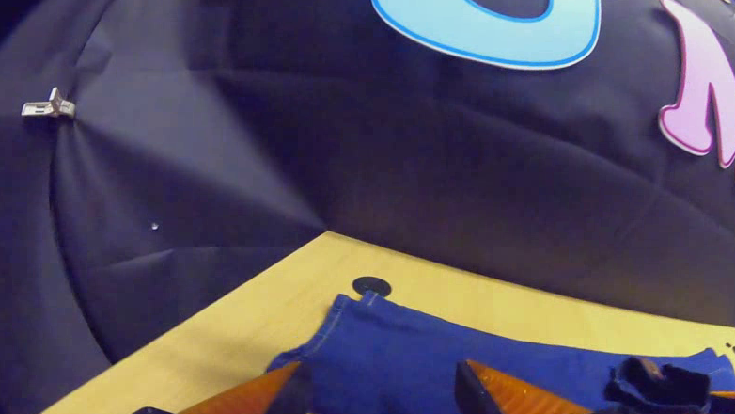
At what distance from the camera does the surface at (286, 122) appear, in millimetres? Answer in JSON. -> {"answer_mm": 430}
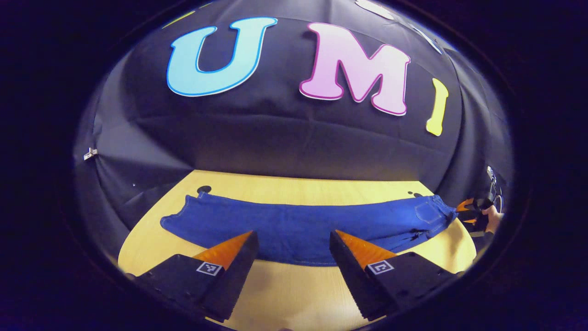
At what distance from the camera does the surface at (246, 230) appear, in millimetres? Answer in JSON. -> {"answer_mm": 310}
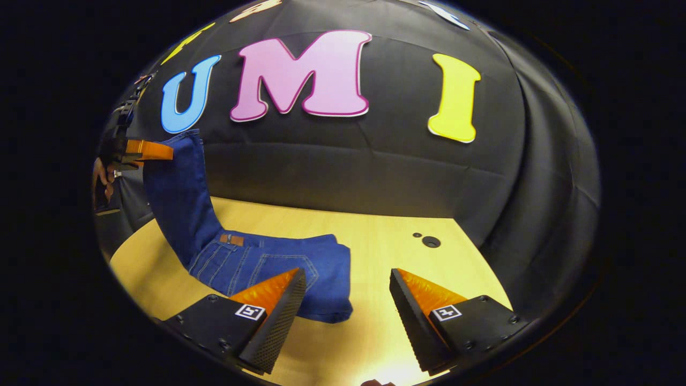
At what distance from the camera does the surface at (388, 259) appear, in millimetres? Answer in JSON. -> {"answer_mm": 371}
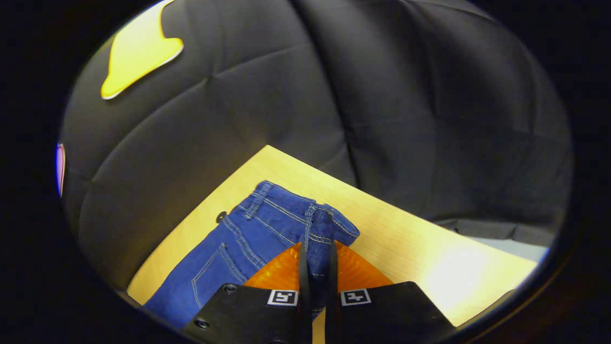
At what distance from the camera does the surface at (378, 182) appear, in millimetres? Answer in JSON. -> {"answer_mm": 531}
